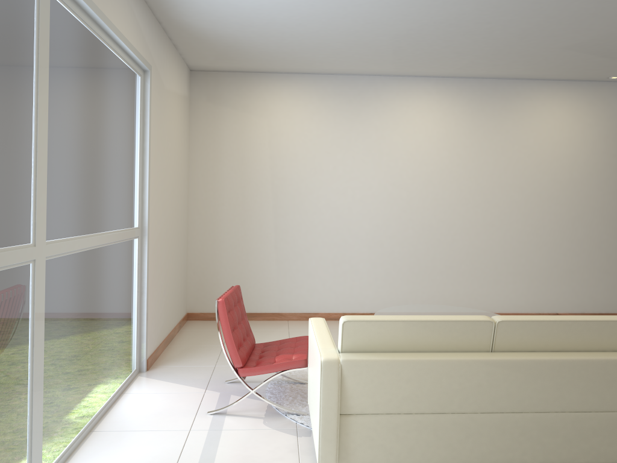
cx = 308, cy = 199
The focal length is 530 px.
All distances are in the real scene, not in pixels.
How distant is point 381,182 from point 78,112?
4.41 meters

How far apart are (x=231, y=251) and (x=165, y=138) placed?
198 centimetres

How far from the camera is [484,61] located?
624 centimetres

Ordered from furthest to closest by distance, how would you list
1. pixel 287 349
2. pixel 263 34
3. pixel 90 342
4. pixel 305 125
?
pixel 305 125, pixel 263 34, pixel 287 349, pixel 90 342

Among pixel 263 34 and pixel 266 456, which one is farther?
pixel 263 34

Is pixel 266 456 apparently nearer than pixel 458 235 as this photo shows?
Yes

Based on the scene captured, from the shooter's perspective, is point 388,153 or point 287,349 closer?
point 287,349

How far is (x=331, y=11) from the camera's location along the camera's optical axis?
472 centimetres

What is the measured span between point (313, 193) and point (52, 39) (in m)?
4.37

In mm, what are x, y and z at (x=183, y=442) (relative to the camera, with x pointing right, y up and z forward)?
(-777, -1505, 3316)

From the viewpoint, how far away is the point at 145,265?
4690 millimetres

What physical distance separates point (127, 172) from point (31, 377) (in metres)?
1.97

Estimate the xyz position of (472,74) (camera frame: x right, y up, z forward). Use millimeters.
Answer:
(2116, 1617, 6873)

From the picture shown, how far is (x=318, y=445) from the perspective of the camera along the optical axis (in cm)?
264

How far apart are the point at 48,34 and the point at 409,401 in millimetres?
2622

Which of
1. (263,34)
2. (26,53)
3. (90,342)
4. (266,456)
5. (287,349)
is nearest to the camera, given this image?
(26,53)

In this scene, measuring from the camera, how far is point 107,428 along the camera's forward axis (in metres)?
3.51

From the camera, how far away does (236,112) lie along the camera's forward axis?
6851 millimetres

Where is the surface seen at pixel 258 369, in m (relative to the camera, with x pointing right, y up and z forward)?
(-0.35, -1.19, 3.75)

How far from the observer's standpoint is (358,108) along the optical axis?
22.8 feet

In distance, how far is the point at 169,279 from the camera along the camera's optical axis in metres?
5.67

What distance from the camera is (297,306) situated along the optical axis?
6871mm

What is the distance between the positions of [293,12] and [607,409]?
12.4ft
